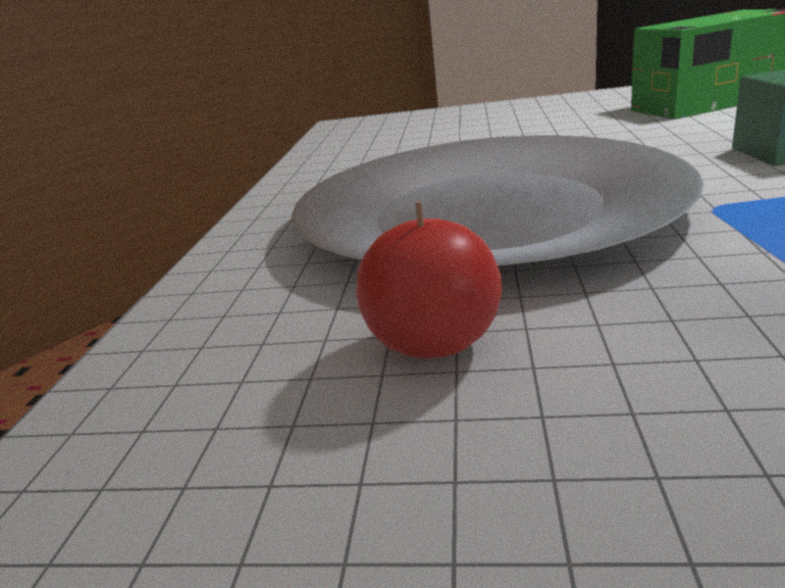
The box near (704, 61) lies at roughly 55.7 cm from the camera.
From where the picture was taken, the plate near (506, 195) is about 42.8 cm away.
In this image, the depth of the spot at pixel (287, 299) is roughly 33.3 cm.
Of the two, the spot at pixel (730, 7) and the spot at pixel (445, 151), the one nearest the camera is the spot at pixel (445, 151).
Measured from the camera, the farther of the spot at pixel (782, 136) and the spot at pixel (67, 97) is the spot at pixel (67, 97).
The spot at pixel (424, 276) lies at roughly 22.9 cm from the camera.
